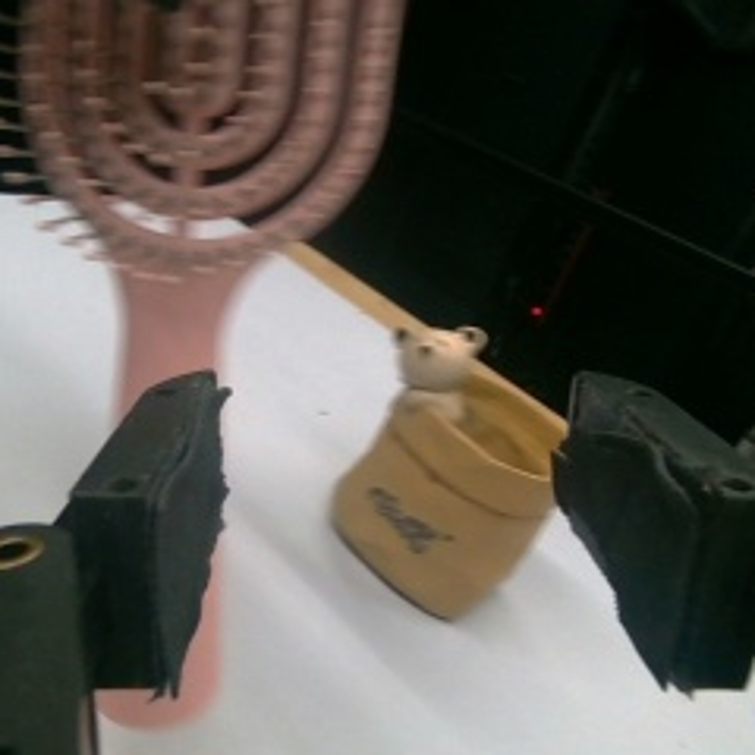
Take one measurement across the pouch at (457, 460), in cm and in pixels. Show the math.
True span ≈ 10.3 cm
Endpoints: (406, 596), (491, 372)
Span in pixels = √((491 - 406)² + (596 - 372)²) = 240 px
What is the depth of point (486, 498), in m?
0.25
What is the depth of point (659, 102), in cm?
154.8
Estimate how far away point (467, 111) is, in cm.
183.4
